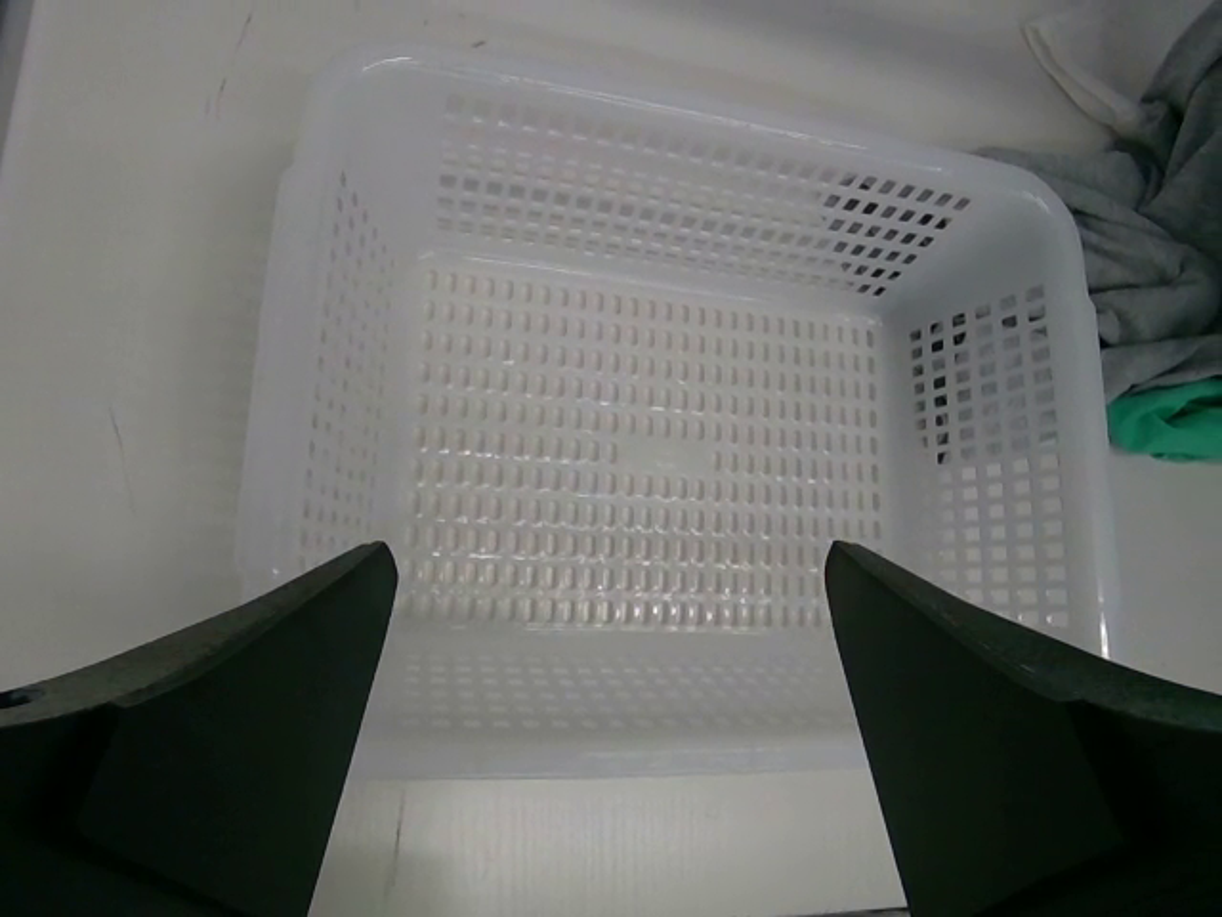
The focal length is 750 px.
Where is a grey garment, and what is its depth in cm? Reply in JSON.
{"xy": [1142, 199], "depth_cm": 49.0}
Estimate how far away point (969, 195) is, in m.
0.351
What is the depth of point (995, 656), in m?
0.087
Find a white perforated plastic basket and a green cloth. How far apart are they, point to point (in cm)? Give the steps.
White perforated plastic basket: pixel (608, 348), depth ≈ 38.7 cm
Green cloth: pixel (1173, 425), depth ≈ 45.9 cm
Gap in the image plane ≈ 35.1 cm
Depth gap = 45.9 − 38.7 = 7.2 cm
Total distance = √(gap in the image plane² + depth gap²) = √(35.1² + 7.2²) = 35.8 cm
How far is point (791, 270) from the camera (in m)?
0.399
